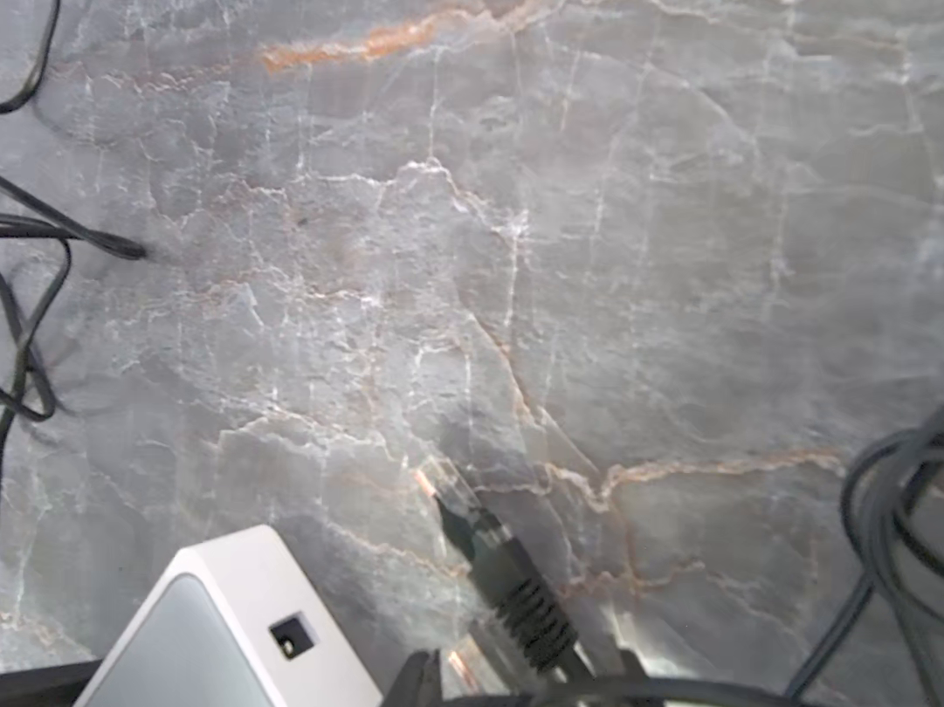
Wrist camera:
Turn the picture a full 360 degrees. Is the port seen at (293, 636) now to the right or left of the plug seen at (490, 562)? Answer: Left.
Using column numbers that increase to the right, is the column of the port seen at (293, 636) the smaller number compared with the plug seen at (490, 562)? Answer: Yes.
